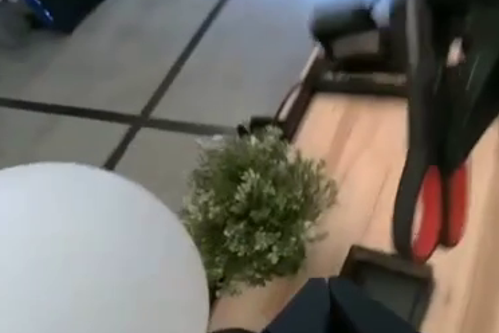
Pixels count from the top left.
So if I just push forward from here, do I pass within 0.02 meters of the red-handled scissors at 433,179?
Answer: No.
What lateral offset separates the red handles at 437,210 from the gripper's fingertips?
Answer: Right: 0.059 meters.
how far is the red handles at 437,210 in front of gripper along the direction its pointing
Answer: 0.097 meters.
